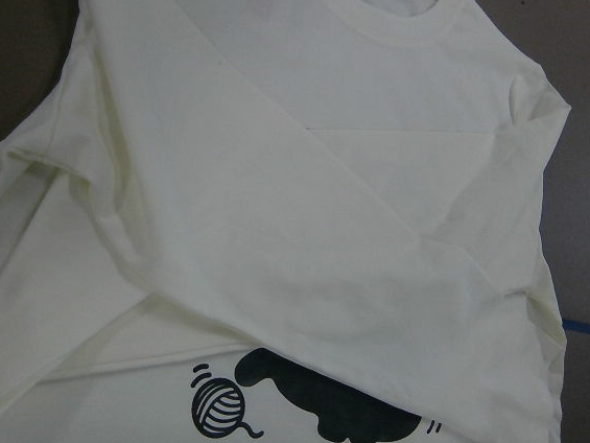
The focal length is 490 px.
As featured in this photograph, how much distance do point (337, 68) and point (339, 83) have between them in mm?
11

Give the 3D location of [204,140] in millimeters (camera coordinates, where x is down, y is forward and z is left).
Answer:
(-48, 289, 54)

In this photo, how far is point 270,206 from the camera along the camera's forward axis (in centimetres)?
30.7

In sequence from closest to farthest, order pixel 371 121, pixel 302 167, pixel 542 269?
pixel 302 167
pixel 371 121
pixel 542 269

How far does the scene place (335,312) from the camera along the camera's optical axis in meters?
0.318

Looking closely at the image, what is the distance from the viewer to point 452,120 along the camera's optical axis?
0.419 metres

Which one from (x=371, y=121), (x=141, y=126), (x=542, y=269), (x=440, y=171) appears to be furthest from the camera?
(x=542, y=269)

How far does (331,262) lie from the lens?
1.061ft

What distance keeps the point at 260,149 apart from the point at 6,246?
5.99 inches

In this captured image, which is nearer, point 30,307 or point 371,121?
point 30,307

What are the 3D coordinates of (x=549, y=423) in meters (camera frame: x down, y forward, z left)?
(0.167, 0.403, -0.211)

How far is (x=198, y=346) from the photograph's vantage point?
0.879ft

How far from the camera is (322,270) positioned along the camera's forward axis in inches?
12.53

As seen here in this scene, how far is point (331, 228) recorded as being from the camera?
1.080 ft

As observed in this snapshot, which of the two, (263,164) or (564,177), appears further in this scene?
(564,177)

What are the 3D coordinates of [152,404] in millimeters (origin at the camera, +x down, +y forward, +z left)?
(95, 251, 74)

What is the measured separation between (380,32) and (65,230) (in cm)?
28.1

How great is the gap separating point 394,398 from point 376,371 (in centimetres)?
2.4

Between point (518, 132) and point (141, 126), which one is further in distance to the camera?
point (518, 132)

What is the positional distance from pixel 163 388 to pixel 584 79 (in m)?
0.558

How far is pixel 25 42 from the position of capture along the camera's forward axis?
0.246m

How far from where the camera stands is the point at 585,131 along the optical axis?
540 mm
